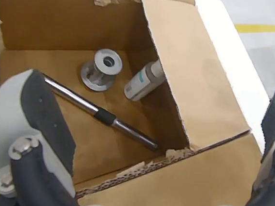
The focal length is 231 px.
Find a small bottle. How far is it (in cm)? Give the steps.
Location: (141, 81)
Endpoints: (138, 71), (151, 91)
Span in the image = √((151 - 138)² + (91 - 71)²) = 24 px
Actual span ≈ 4.1 cm
Distance from the camera = focal length · actual span / span in the image = 231 · 4.1 / 24 = 39.5 cm
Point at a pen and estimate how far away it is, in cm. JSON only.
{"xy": [116, 121], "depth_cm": 38.6}
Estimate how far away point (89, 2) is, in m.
0.312
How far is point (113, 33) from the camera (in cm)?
40.4
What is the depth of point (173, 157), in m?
0.255
